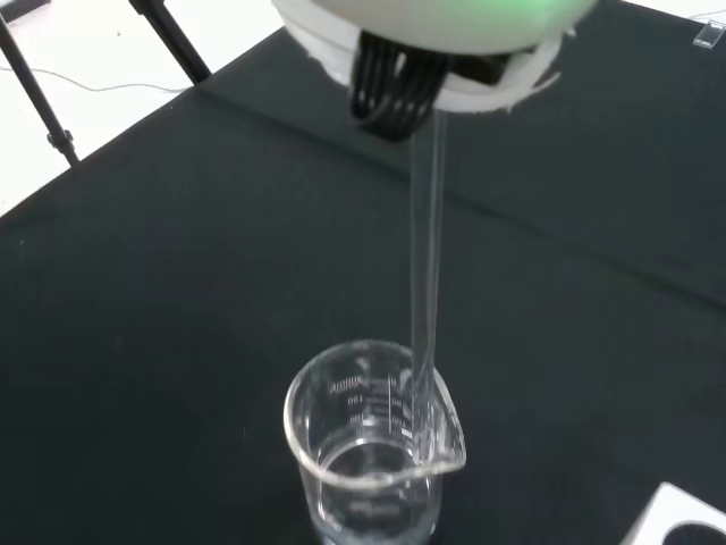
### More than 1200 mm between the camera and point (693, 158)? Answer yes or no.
No

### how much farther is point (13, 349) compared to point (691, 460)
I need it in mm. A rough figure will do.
59

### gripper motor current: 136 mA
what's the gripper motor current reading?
136 mA

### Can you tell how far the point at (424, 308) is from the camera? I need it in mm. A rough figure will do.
429

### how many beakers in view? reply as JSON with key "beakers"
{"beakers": 1}

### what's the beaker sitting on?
The beaker is on a black surface.

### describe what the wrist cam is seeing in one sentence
A robot gripper holds a clear rod upright with its lower end inside a glass beaker on a black surface.

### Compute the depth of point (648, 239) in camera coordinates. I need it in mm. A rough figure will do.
474

